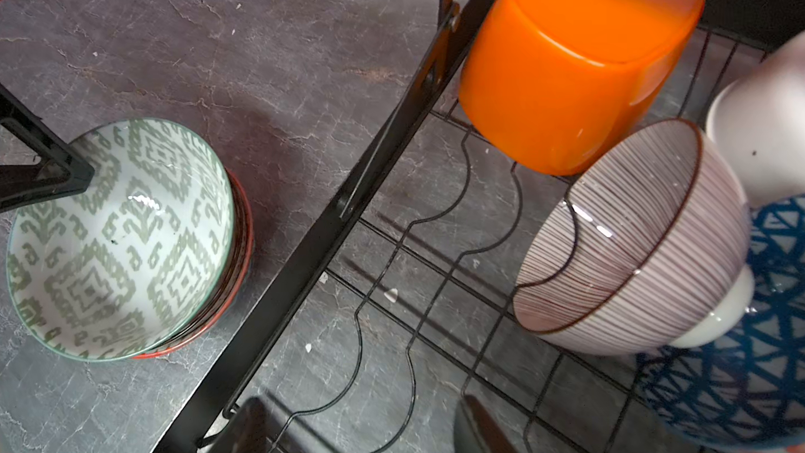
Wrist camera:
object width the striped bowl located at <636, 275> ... 11 cm
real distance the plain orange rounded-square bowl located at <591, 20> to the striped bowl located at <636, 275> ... 12 cm
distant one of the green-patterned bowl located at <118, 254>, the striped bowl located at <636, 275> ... the green-patterned bowl
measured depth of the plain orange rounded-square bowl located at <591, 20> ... 18 cm
